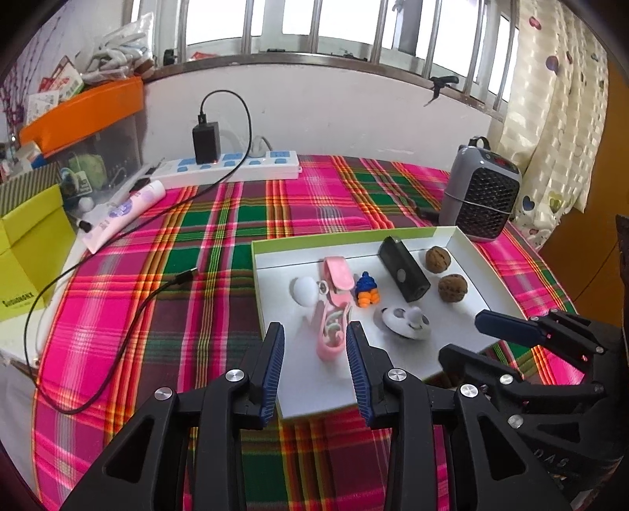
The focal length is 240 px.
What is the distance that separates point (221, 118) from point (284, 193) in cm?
27.7

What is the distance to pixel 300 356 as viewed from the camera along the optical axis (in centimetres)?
17.1

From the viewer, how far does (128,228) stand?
0.839ft

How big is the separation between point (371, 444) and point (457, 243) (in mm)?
242

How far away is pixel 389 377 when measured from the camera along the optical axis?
0.076 meters

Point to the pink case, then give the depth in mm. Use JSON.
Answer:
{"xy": [332, 326], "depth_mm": 175}

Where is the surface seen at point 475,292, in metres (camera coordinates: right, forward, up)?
(0.184, 0.232, -0.029)

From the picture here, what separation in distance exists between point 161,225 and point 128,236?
0.166 feet

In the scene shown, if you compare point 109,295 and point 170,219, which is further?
point 170,219

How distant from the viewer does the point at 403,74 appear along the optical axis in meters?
0.390

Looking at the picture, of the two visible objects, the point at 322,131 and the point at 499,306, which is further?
the point at 322,131

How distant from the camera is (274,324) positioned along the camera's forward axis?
0.377 ft

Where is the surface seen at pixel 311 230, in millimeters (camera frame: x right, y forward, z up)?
(-3, 279, 43)

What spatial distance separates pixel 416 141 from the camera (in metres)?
0.515

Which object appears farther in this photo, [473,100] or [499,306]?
[473,100]

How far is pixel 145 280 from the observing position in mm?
203

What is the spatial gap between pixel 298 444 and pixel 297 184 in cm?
33.9

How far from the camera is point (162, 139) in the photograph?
0.414 metres
